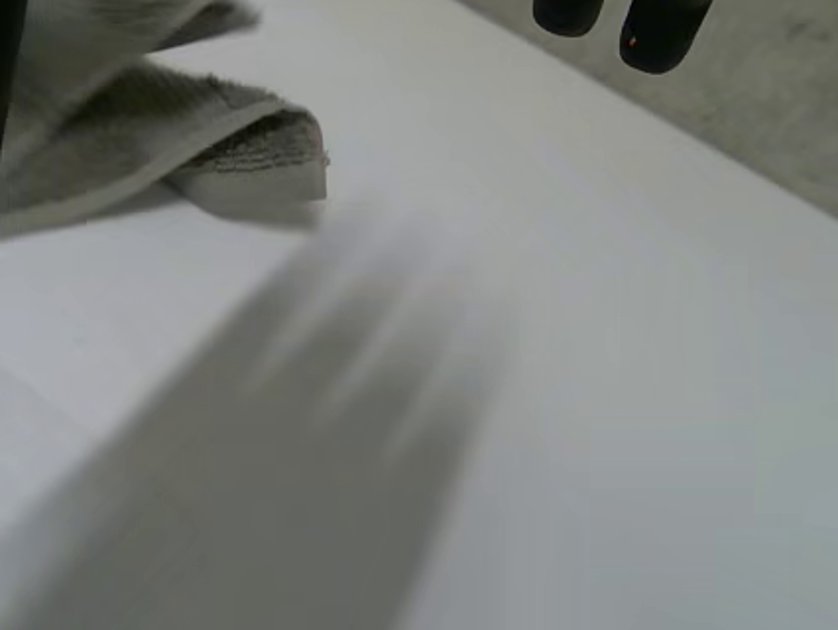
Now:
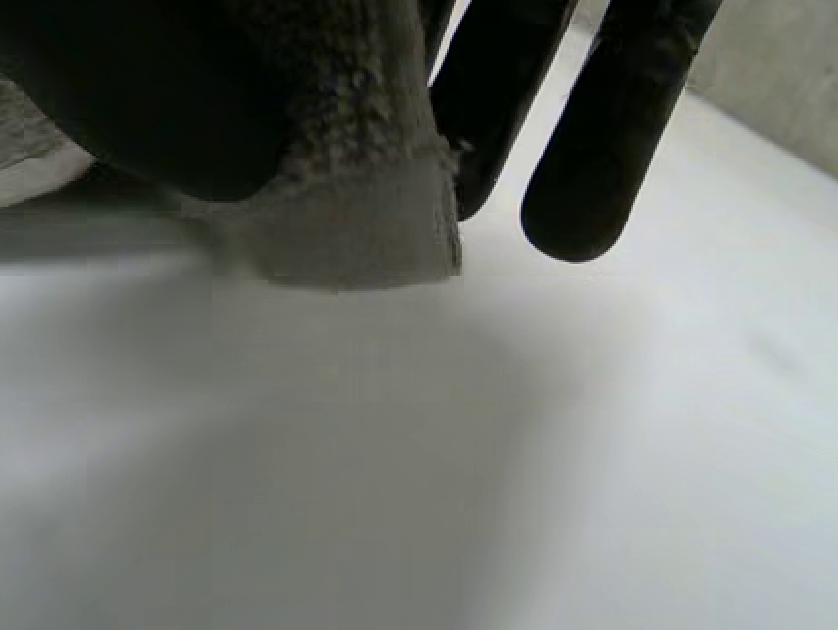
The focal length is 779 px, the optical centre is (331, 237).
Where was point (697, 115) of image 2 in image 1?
out of view
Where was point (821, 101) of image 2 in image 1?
out of view
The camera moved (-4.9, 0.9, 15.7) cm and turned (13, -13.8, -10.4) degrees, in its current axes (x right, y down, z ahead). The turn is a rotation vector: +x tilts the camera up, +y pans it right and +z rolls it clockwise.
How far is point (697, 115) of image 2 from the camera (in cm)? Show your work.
Match in image 1: out of view, so can't triangulate
Estimated depth ≈ 48.9 cm
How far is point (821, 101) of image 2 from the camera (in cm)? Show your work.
Match in image 1: out of view, so can't triangulate
Estimated depth ≈ 49.7 cm
